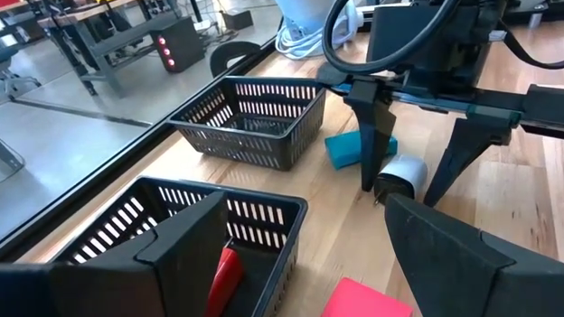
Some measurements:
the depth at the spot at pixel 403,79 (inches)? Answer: That's 8.5 in.
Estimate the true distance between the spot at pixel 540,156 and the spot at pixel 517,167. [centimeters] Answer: About 2.3 cm, straight-line.
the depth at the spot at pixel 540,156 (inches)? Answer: Approximately 9.5 in.
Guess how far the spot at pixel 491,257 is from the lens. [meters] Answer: 0.061 m.
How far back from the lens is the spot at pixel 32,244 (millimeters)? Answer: That's 289 mm.
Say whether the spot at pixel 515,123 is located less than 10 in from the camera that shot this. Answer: Yes.
